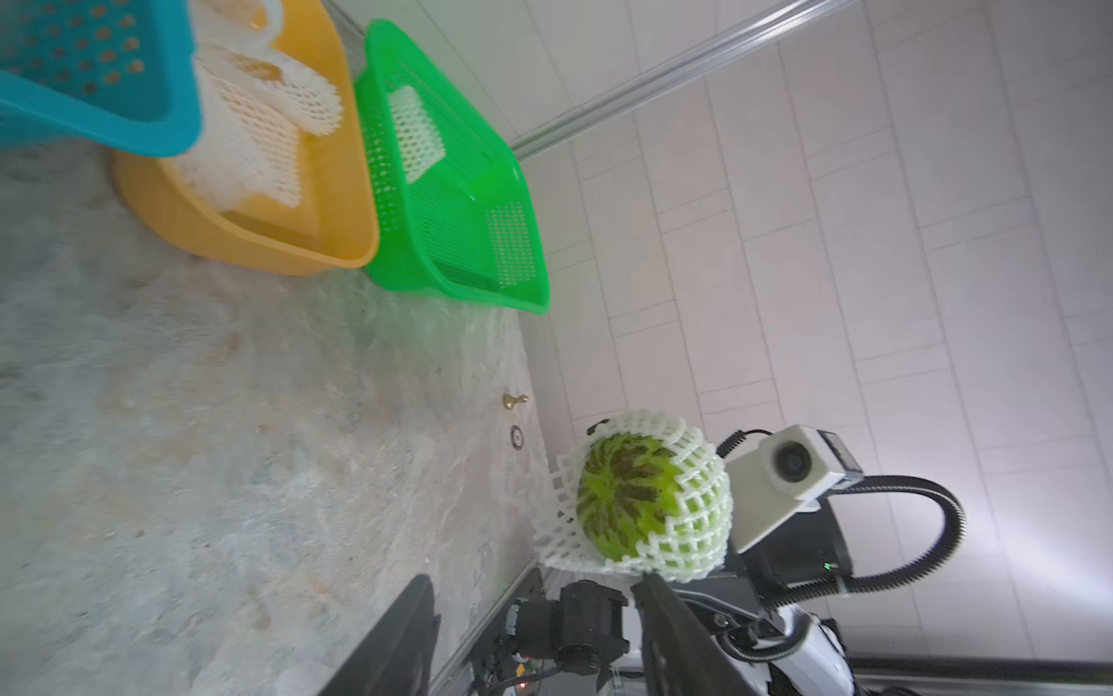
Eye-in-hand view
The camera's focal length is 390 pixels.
Prompt: check: width of the bumpy green custard apple near (628, 479) < 0.021 metres? (Y/N)
Response: N

Prompt: camera to the yellow tray near (322, 235) distance pls
Response: I'd estimate 0.35 metres.

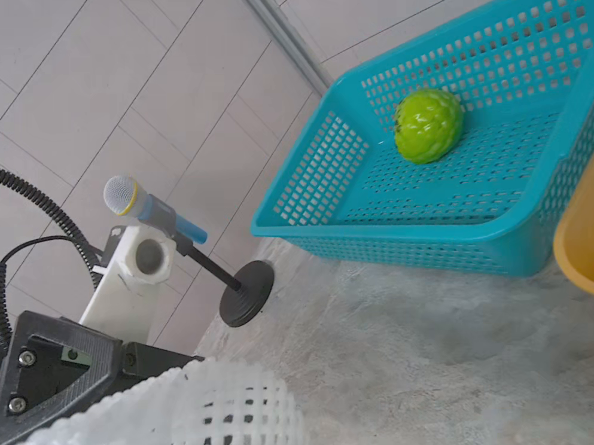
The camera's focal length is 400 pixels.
Prompt: check: width of the bright green bumpy custard apple near (428, 117) < 0.17 metres? (Y/N)
Response: Y

Prompt: camera to the blue basket near (468, 212) distance pls
Response: I'd estimate 0.42 metres.

